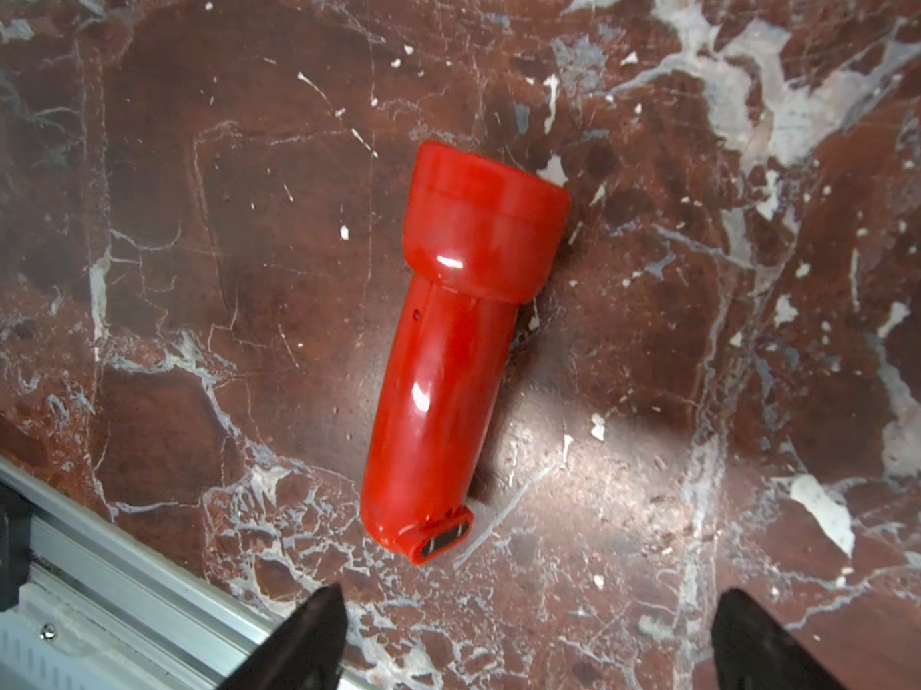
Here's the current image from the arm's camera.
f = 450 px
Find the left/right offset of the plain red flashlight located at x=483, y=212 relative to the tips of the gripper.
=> 0.4 in left, more or less.
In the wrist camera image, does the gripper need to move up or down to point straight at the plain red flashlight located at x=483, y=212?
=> Shift up.
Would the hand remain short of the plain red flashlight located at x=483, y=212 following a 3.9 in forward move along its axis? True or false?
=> False
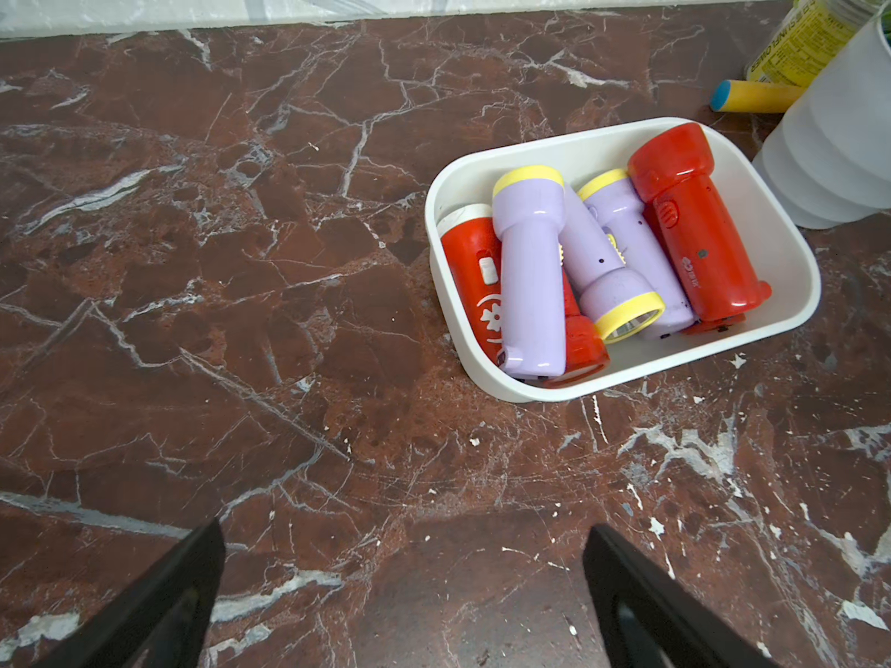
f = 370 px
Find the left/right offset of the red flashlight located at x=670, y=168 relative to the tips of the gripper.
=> 7.2 in right, more or less.
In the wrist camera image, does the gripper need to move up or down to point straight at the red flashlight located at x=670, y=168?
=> Shift up.
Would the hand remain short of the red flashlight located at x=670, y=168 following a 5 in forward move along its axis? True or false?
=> True
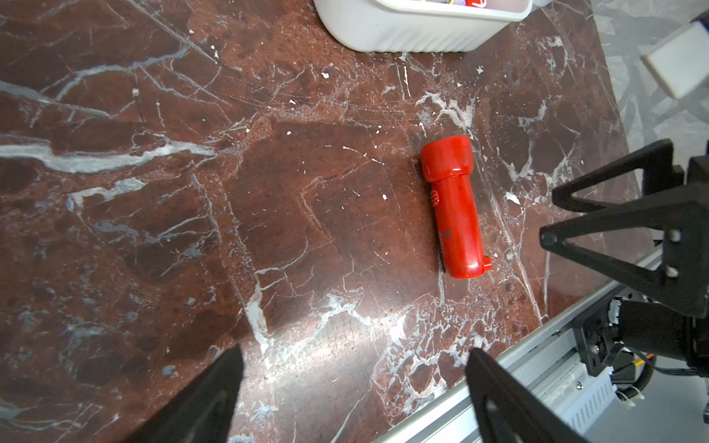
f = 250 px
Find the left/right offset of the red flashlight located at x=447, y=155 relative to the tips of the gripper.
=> 3.3 in right, more or less.
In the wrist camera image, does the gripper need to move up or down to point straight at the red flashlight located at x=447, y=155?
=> Shift up.
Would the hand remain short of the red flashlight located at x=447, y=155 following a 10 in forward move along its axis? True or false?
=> False
